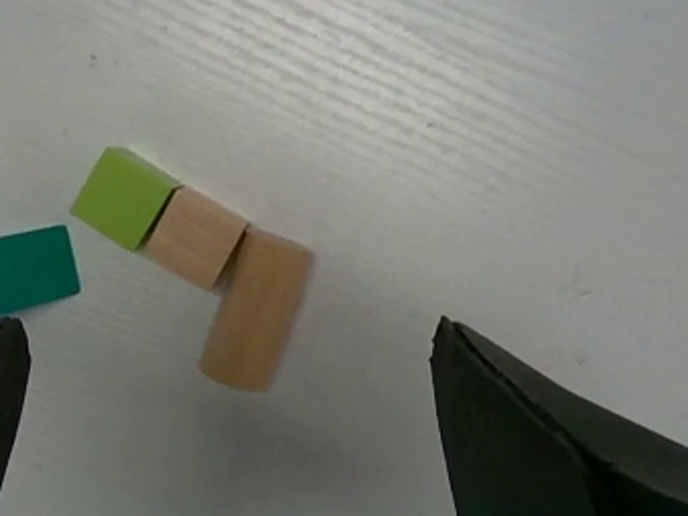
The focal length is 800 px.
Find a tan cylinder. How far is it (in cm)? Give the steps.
Location: (254, 319)
Endpoints: (231, 387), (282, 239)
Size in the image = √((282 - 231)² + (387 - 239)²) = 157 px
Real size ≈ 5.2 cm
Depth = focal length · real size / size in the image = 800 · 5.2 / 157 = 26.5 cm
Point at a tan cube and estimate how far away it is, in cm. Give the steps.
Location: (195, 238)
Endpoints: (175, 274), (214, 202)
Size in the image = √((214 - 175)² + (274 - 202)²) = 82 px
Real size ≈ 2.6 cm
Depth = focal length · real size / size in the image = 800 · 2.6 / 82 = 25.4 cm
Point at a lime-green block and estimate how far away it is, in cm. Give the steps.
Location: (124, 198)
Endpoints: (101, 233), (145, 162)
Size in the image = √((145 - 101)² + (233 - 162)²) = 84 px
Real size ≈ 2.7 cm
Depth = focal length · real size / size in the image = 800 · 2.7 / 84 = 25.7 cm
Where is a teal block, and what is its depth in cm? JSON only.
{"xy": [7, 275], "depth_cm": 26.9}
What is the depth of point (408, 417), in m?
0.282
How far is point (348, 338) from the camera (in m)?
0.281
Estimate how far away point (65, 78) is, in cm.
27.6
